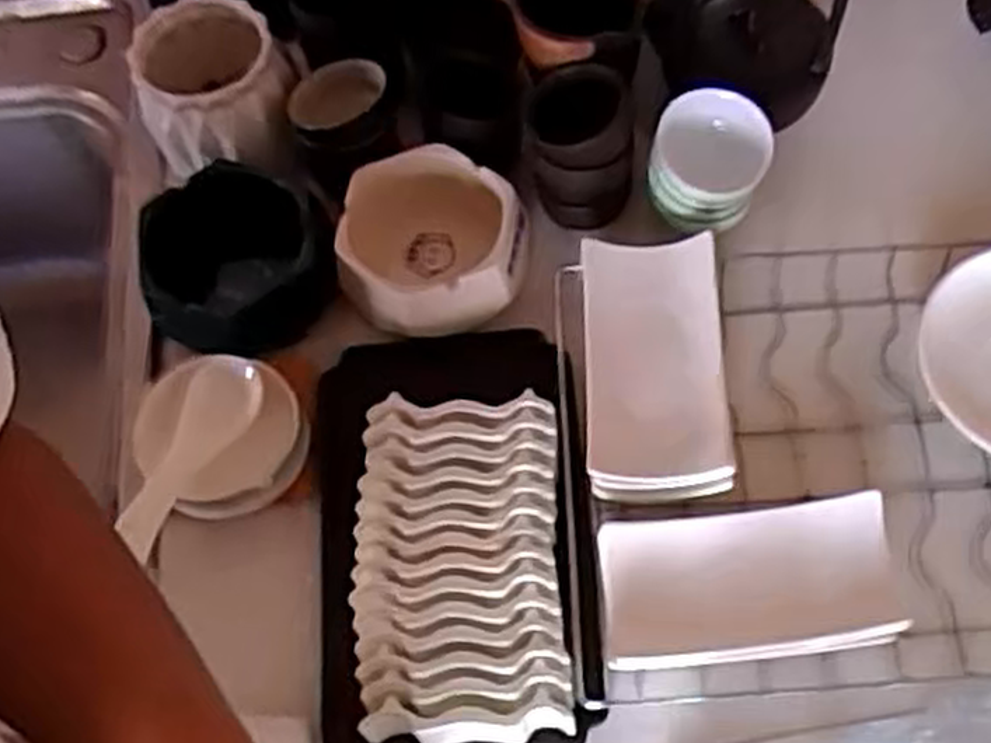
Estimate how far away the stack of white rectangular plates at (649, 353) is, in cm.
59.6
